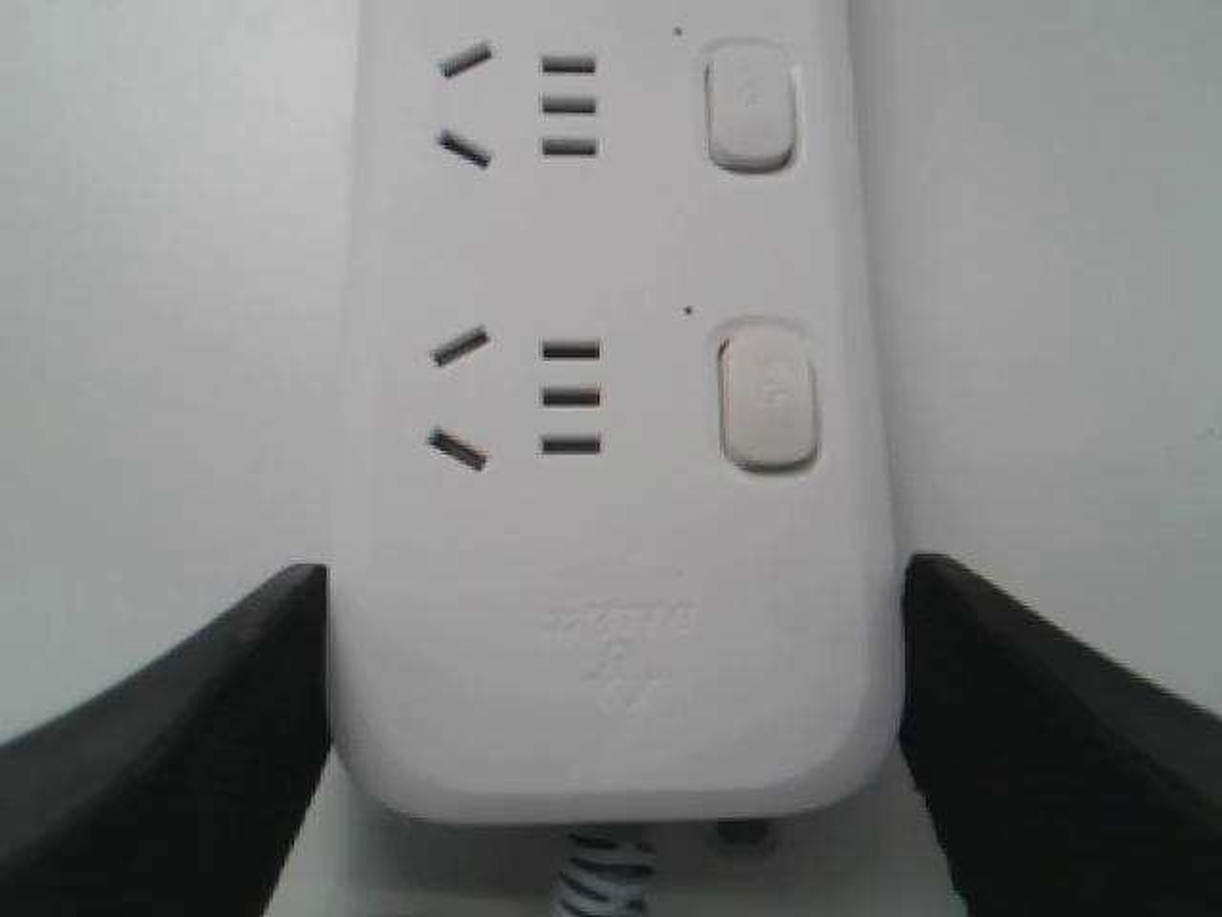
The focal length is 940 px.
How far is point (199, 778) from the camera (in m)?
0.086
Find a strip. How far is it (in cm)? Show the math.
Pixel: (611, 572)
Edge pixels: (348, 412), (881, 412)
Span in the image = 881 − 348 = 533 px
Physical span ≈ 6.3 cm
Distance = focal length × physical span ÷ span in the image = 940 × 6.3 ÷ 533 = 11.1 cm
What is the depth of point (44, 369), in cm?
14.3
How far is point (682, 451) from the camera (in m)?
0.107
